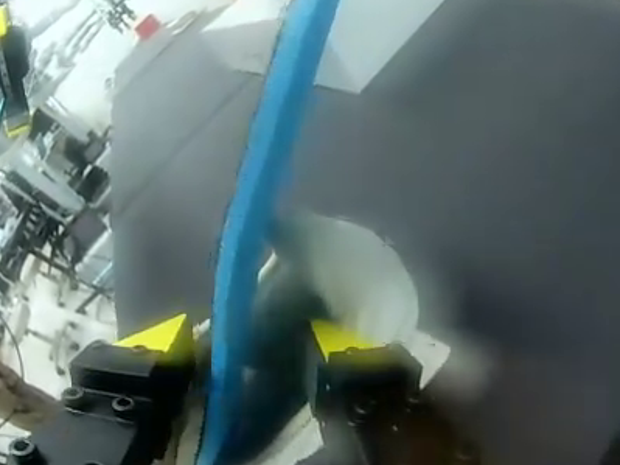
camera range to the insole at [283, 100]:
7 cm
depth reading for point [291, 182]:
32 cm
larger camera distance point [67, 282] or point [341, 173]:
Point [67, 282]
depth to point [311, 111]:
36 cm
point [182, 243] depth value:
36 cm
measured distance point [182, 243] to the insole at [283, 100]:
33 cm
camera depth of point [456, 36]:
29 cm
